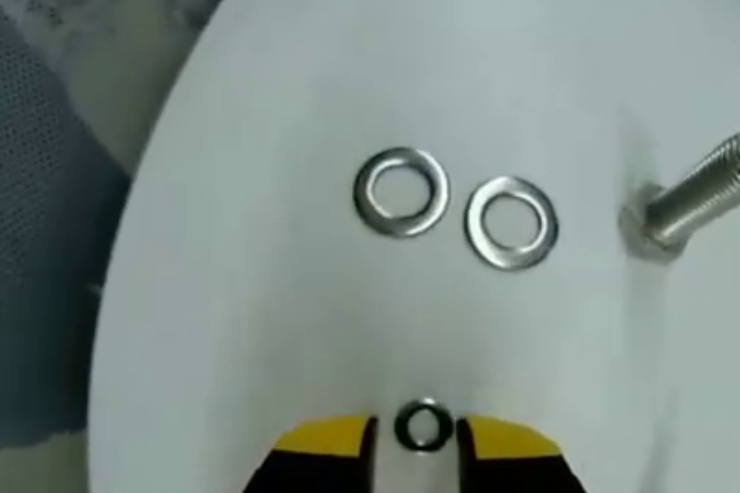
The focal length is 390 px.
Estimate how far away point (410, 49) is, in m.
0.163
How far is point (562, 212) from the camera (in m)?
0.139
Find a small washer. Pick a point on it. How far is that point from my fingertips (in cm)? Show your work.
Where the fingertips would meet: pixel (414, 426), depth ≈ 12.5 cm
Small washer: pixel (403, 156), depth ≈ 14.6 cm
Forward = object depth - fingertip depth = 14.6 - 12.5 = 2.1 cm
Right of the fingertips ≈ -0.4 cm
Down from the fingertips ≈ -9.6 cm
Distance = √(forward² + right² + down²) = √(2.1² + (-0.4)² + (-9.6)²) = 9.8 cm
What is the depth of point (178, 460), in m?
0.114
